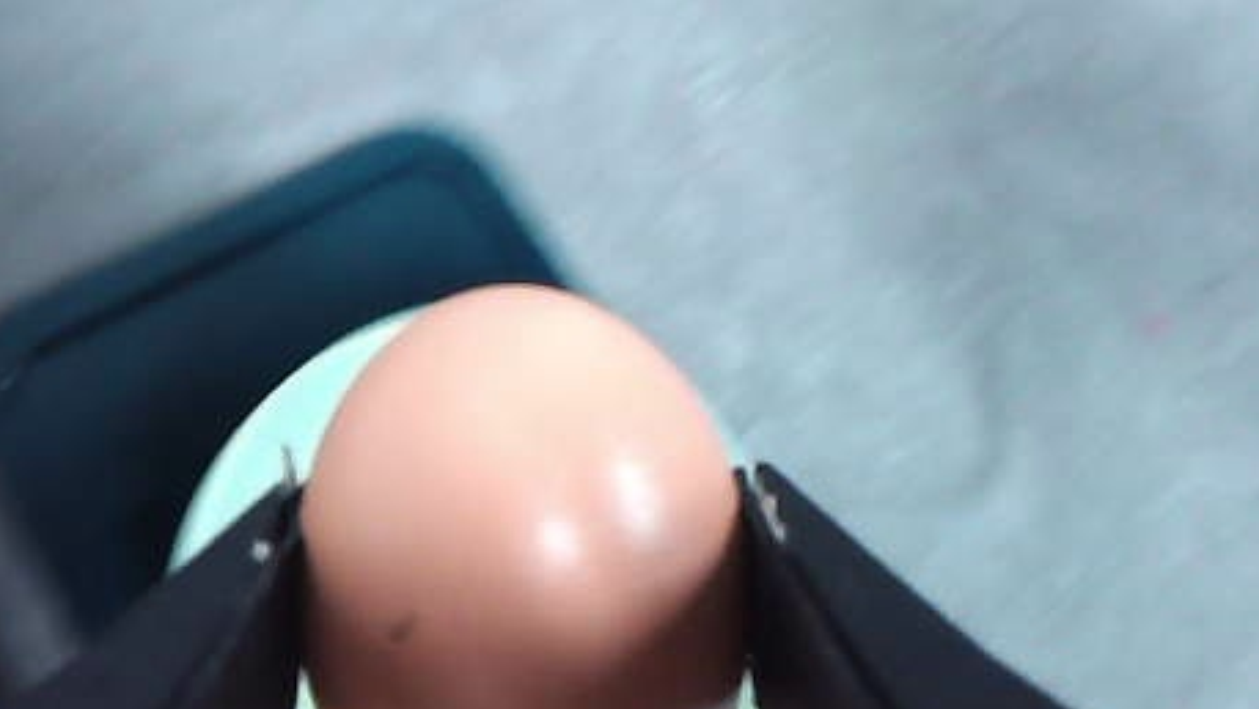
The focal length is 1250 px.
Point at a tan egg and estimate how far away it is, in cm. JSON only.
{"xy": [529, 600], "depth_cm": 10.0}
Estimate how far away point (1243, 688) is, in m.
0.384
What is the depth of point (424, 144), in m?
0.389
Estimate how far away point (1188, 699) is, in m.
0.378
